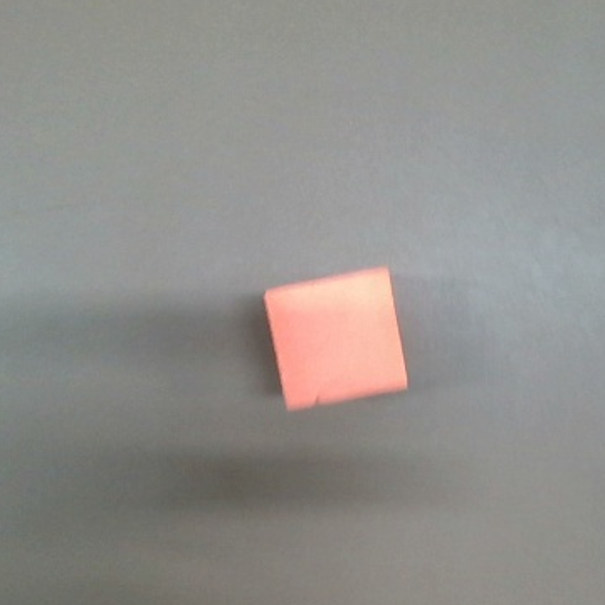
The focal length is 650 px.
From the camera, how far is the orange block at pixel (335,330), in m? 0.327 meters.
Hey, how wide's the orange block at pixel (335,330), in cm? 6.3 centimeters.
